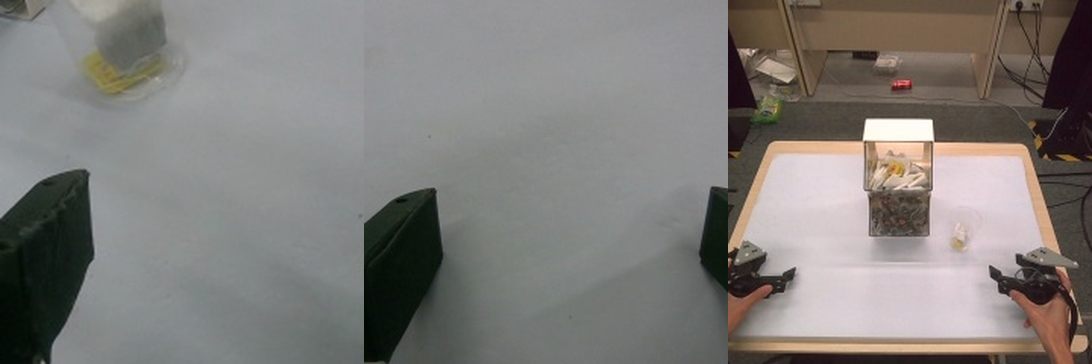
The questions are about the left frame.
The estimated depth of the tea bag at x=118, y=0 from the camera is 0.16 m.
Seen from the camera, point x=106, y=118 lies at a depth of 0.18 m.
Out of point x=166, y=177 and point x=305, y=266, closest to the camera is point x=305, y=266.
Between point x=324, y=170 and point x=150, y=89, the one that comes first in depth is point x=324, y=170.
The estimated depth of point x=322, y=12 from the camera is 0.20 m.
